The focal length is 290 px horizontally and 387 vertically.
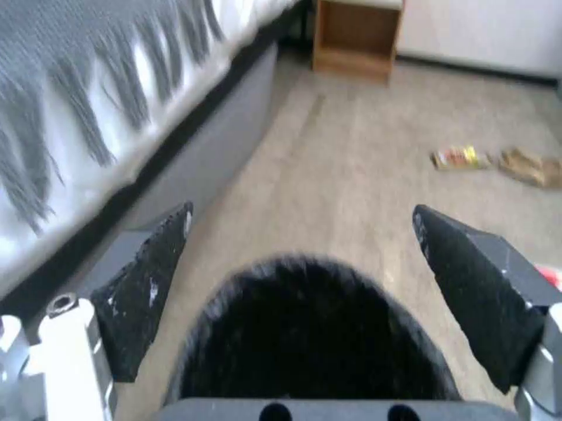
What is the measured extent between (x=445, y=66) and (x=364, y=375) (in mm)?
1671

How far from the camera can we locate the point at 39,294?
35.8 centimetres

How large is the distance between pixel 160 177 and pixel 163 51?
0.688 feet

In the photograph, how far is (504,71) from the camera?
4.912 feet

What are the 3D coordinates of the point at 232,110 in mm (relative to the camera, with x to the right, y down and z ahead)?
(-140, -212, 795)

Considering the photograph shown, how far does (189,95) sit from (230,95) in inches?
12.10

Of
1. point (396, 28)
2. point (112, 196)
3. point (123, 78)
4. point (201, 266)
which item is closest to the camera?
point (123, 78)

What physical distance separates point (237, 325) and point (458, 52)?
1721 millimetres

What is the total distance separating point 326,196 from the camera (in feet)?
2.828

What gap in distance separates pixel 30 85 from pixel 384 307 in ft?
1.266

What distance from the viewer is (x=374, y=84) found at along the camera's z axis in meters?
1.419

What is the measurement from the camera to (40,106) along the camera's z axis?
0.892ft

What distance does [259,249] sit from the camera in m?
0.722

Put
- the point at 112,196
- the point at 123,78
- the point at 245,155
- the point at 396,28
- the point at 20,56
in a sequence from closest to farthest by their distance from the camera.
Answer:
the point at 20,56
the point at 123,78
the point at 112,196
the point at 245,155
the point at 396,28

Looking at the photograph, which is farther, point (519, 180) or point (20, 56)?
point (519, 180)

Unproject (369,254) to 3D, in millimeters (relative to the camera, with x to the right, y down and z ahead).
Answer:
(220, 83, 725)

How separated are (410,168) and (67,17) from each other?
957mm

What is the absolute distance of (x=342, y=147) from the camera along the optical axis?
1042mm

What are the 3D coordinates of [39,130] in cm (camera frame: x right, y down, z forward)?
(-23.8, -5.9, 27.5)

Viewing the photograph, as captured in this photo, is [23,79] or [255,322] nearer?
[23,79]

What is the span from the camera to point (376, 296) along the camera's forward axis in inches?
12.29

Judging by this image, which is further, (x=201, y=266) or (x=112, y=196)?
(x=201, y=266)

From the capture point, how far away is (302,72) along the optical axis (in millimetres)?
1466
